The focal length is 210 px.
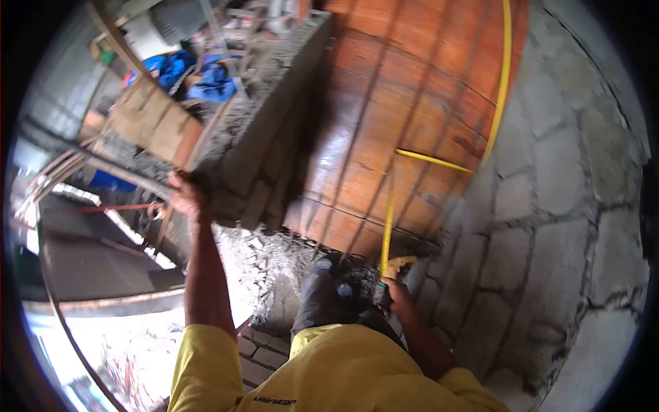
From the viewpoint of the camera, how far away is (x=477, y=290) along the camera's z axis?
571mm

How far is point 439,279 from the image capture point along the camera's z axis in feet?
2.843

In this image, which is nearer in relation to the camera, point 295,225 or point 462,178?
point 462,178

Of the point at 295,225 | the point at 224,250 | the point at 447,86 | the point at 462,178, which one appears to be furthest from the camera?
the point at 224,250

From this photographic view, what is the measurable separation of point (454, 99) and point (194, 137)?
2375 mm

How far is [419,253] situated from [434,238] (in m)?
0.137

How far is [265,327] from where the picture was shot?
1389mm

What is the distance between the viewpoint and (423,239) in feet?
3.670

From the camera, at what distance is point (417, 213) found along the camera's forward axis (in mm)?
1046

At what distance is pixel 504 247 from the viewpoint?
526 millimetres

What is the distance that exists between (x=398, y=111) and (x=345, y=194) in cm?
49.8

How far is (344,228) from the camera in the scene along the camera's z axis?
1.179m

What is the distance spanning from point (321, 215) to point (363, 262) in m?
0.441

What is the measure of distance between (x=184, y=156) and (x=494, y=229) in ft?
9.015

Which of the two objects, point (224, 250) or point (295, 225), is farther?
point (224, 250)

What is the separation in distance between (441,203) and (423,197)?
0.321 feet

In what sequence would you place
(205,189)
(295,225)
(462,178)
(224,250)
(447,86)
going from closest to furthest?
(205,189) → (447,86) → (462,178) → (295,225) → (224,250)

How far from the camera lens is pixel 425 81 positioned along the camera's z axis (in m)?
0.719

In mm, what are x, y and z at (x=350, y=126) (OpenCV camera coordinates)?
(75, -397, 918)

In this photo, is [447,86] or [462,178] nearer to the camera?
[447,86]

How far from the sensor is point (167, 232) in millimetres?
1849

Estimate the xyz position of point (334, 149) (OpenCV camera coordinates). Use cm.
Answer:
(0.0, -30.6, 99.9)

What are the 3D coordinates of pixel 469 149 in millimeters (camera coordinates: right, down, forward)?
(643, -299, 825)
